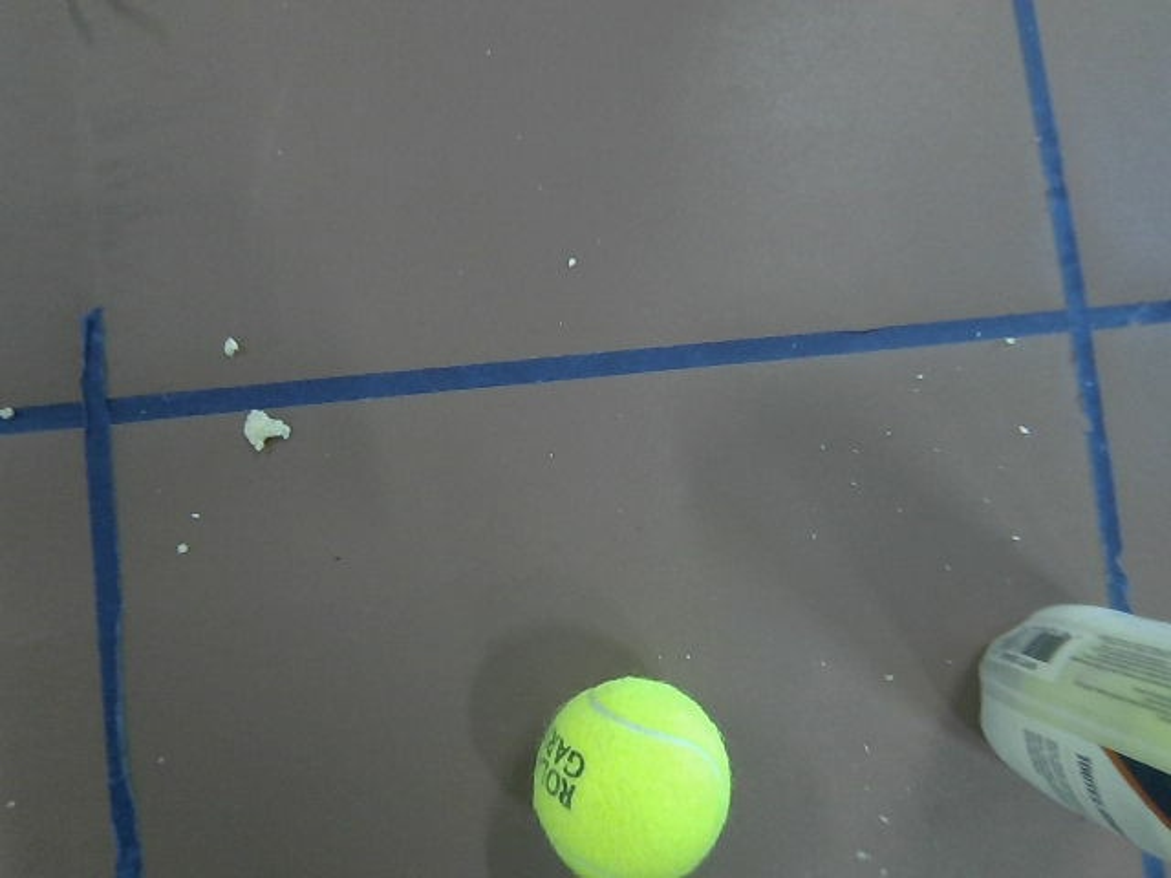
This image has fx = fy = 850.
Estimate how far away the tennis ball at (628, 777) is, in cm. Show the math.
Physical size ≈ 6.5 cm
Opposite edges: (535, 777), (729, 777)
Apparent size = 729 - 535 = 194 px
Depth = focal length * physical size / apparent size = 850 * 6.5 / 194 = 28.5 cm
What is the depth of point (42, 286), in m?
0.319
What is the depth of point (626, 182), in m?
0.343
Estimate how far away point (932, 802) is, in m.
0.340
